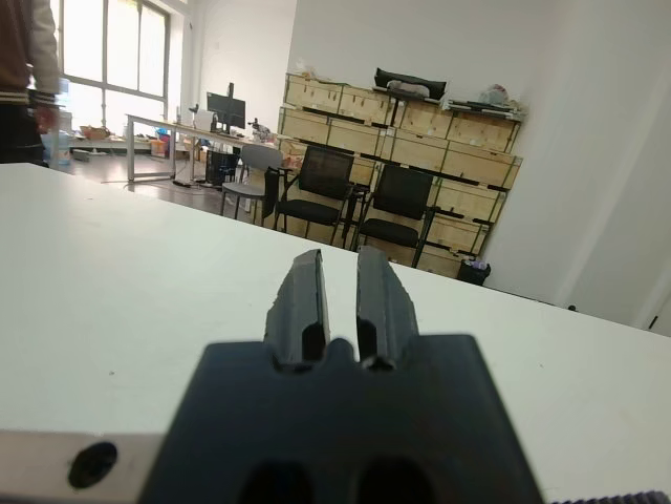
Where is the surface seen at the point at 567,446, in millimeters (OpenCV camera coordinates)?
(181, 145, 252)

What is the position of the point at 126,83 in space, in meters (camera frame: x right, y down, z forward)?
(-2.921, -2.463, 4.064)

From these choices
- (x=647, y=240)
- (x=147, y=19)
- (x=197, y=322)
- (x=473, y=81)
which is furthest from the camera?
(x=147, y=19)

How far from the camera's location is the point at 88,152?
3.676 meters

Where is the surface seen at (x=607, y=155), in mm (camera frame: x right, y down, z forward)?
(1859, -807, 2185)

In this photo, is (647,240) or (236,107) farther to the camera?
(236,107)

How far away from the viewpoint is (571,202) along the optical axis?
233.6 cm

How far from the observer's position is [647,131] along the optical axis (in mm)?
2049

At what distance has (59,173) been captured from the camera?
66.2 cm

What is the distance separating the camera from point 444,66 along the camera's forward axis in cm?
272.1

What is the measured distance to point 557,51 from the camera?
2.314 m

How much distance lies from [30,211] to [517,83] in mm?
3286

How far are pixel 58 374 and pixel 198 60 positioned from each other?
15.337ft

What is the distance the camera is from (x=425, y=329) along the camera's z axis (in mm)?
377

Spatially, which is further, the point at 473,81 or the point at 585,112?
the point at 473,81

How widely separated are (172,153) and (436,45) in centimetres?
329.6

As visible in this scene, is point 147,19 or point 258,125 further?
point 147,19

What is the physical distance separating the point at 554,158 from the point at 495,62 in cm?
103.6

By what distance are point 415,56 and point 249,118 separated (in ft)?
6.644

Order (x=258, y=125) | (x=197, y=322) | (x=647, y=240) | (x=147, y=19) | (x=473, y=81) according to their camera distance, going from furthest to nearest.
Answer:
1. (x=147, y=19)
2. (x=258, y=125)
3. (x=473, y=81)
4. (x=647, y=240)
5. (x=197, y=322)

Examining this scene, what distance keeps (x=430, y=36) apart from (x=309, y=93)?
45.68 inches

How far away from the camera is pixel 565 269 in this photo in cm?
246.0

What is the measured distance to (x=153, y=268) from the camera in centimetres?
37.4
